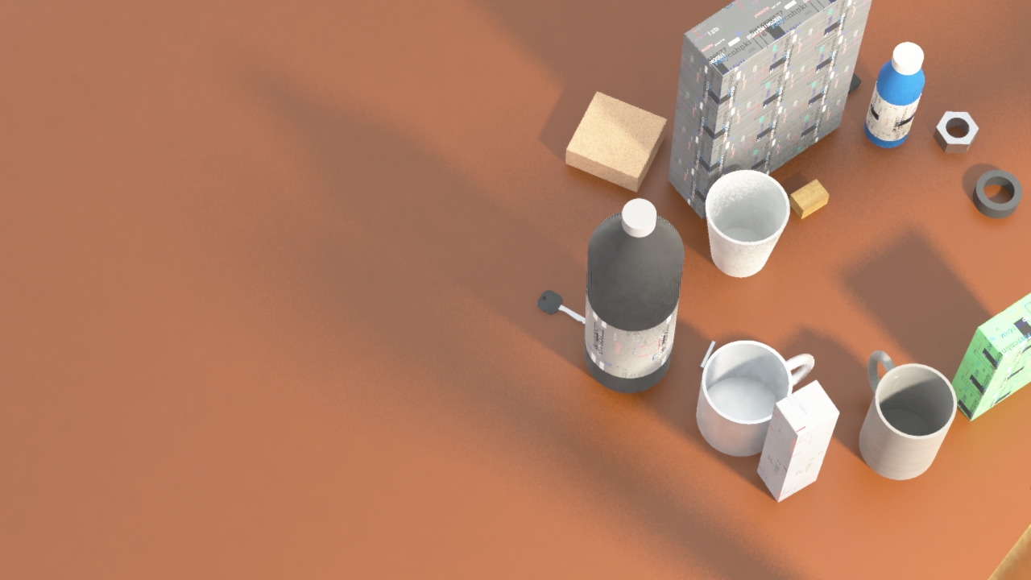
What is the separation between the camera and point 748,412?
6.665 ft

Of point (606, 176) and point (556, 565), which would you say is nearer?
point (556, 565)

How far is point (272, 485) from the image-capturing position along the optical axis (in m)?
2.01

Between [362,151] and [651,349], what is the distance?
1.367ft

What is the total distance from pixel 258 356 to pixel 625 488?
396mm

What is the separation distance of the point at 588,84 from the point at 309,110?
30.1 cm

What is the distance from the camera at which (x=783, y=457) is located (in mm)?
1902

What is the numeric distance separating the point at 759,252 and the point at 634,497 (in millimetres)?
274

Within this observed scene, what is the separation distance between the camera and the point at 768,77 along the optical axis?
6.350 feet

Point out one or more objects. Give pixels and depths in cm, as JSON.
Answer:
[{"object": "nut", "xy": [960, 123], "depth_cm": 215.8}]

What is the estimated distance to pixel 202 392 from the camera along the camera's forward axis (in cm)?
205.5

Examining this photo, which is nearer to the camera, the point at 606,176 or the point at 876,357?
the point at 876,357

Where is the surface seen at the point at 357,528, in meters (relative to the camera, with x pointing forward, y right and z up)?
(1.992, -0.155, -0.233)

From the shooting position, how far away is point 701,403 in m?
1.98

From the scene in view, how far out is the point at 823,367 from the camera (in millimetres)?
2054

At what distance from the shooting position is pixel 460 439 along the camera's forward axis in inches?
79.88

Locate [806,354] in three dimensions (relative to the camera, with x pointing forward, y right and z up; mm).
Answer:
(1982, 283, -63)
